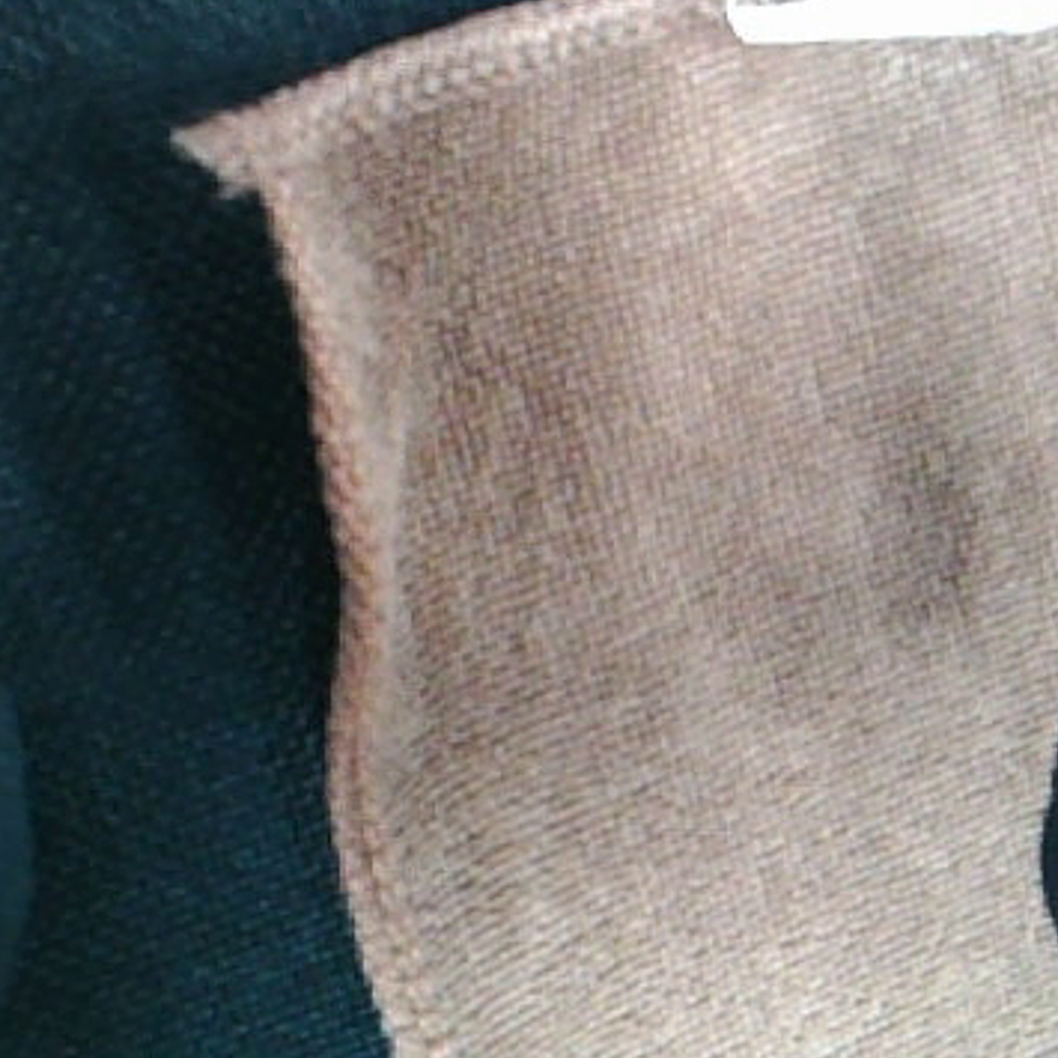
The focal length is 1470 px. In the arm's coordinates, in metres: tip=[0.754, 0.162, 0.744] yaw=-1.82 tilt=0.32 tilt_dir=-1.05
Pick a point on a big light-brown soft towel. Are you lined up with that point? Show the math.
Big light-brown soft towel: pixel (791, 403)
Where the gripper would land: (504, 733)
Gap right in the picture: about 0.027 m
Gap up in the picture: about 0.029 m
Picture right, in the arm's axes = (cos(yaw), sin(yaw)) = (cos(-1.82), sin(-1.82)) = (-0.247, -0.969)
Picture up, in the arm's axes = (-sin(yaw), cos(yaw)) = (0.969, -0.247)
Move = gap right * picture right + gap up * picture up = 0.027 * (-0.247, -0.969) + 0.029 * (0.969, -0.247) = (0.021, -0.033) m
New position = tip + move = (0.754, 0.162) + (0.021, -0.033) = (0.775, 0.129) m
Length of the move = sqrt(0.021^2 + (-0.033)^2) = 0.039 m
Lined up (within 0.02 m)? 0.039 >= 0.02, so no
